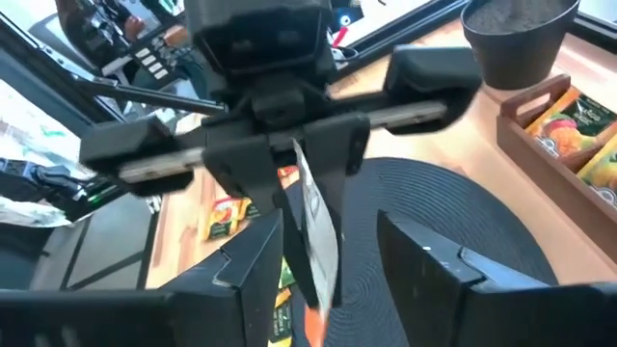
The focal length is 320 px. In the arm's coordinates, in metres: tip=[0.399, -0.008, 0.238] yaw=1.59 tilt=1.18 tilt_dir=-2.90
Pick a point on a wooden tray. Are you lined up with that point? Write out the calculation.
Wooden tray: pixel (588, 210)
Spot straight below the gripper: below the picture
Offset right in the picture ≈ 0.148 m
Offset up in the picture ≈ 0.100 m
Picture right, in the arm's axes = (cos(yaw), sin(yaw)) = (cos(1.59), sin(1.59)) = (-0.019, 1.000)
Picture up, in the arm's axes = (-sin(yaw), cos(yaw)) = (-1.000, -0.019)
Move = offset right * picture right + offset up * picture up = 0.148 * (-0.019, 1.000) + 0.100 * (-1.000, -0.019) = (-0.103, 0.146) m
Target = tip + move = (0.399, -0.008) + (-0.103, 0.146) = (0.296, 0.138) m
Distance to move = sqrt((-0.103)^2 + 0.146^2) = 0.179 m
Lined up (within 0.02 m)? 0.179 >= 0.02, so no
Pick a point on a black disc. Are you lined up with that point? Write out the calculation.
Black disc: pixel (406, 187)
Spot straight below the gripper: below the picture
Offset right in the picture ≈ 0.007 m
Offset up in the picture ≈ 0.198 m
Picture right, in the arm's axes = (cos(yaw), sin(yaw)) = (cos(1.59), sin(1.59)) = (-0.019, 1.000)
Picture up, in the arm's axes = (-sin(yaw), cos(yaw)) = (-1.000, -0.019)
Move = offset right * picture right + offset up * picture up = 0.007 * (-0.019, 1.000) + 0.198 * (-1.000, -0.019) = (-0.198, 0.003) m
Target = tip + move = (0.399, -0.008) + (-0.198, 0.003) = (0.201, -0.005) m
Distance to move = sqrt((-0.198)^2 + 0.003^2) = 0.198 m
Lined up (within 0.02 m)? 0.198 >= 0.02, so no
